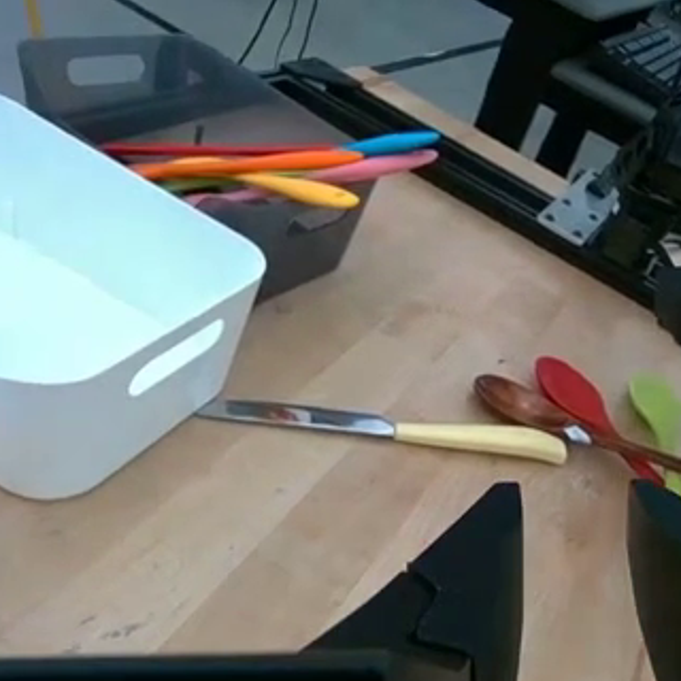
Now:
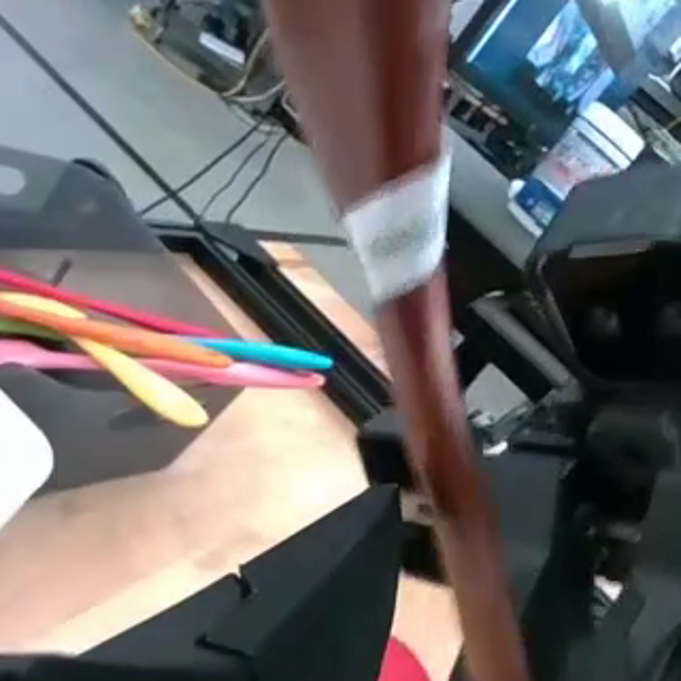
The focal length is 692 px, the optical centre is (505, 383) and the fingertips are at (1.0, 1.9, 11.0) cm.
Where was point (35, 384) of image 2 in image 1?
[228, 207]
